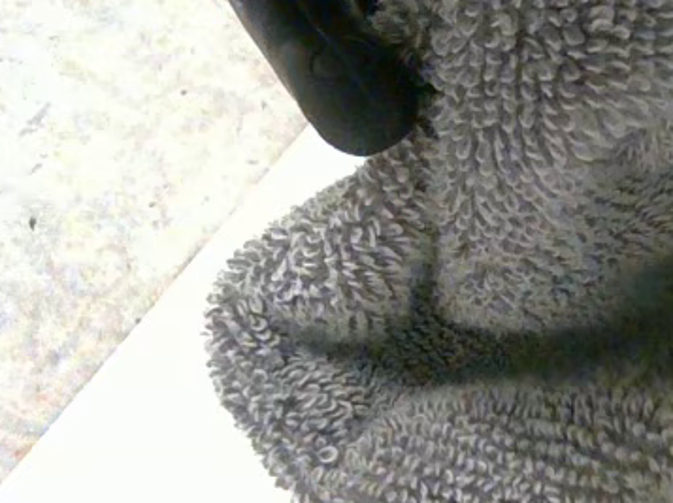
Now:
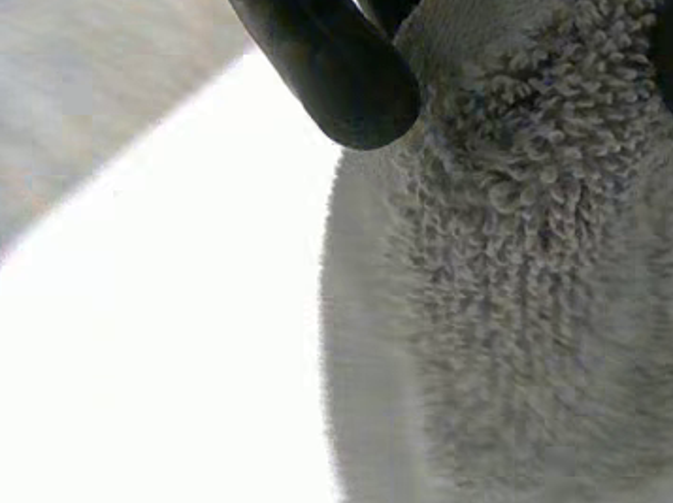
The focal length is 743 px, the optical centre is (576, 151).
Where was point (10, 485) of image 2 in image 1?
out of view
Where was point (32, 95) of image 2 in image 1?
out of view
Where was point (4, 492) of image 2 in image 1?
out of view
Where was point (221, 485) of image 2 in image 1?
out of view
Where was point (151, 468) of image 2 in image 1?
out of view
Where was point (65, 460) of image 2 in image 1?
out of view
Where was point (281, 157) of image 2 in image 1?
out of view
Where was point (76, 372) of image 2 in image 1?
out of view
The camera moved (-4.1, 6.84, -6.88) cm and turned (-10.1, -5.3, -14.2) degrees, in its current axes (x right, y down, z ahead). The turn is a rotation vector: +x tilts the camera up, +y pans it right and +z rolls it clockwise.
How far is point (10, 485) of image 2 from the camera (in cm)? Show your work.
Match in image 1: out of view, so can't triangulate
Estimated depth ≈ 38.4 cm
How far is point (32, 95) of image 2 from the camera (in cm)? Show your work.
Match in image 1: out of view, so can't triangulate
Estimated depth ≈ 56.0 cm
